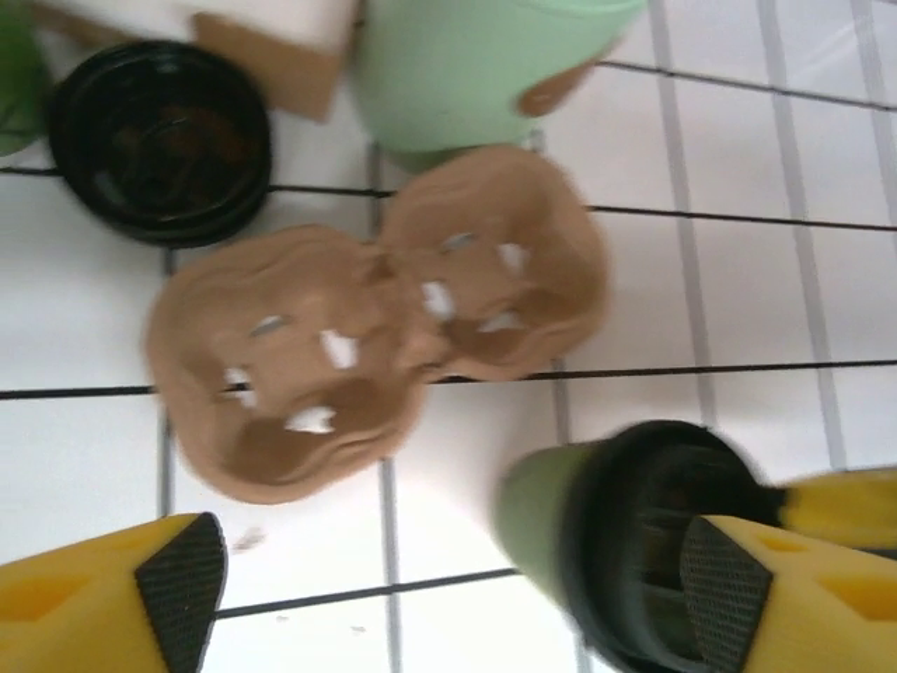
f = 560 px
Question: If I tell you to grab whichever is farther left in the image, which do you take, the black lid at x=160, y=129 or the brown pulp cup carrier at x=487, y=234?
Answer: the black lid

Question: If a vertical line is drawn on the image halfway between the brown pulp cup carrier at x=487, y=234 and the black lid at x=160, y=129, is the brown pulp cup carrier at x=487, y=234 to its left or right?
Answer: right

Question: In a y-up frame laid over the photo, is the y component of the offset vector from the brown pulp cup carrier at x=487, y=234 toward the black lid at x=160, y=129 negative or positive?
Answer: positive

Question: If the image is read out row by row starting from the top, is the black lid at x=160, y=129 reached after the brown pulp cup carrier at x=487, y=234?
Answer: no

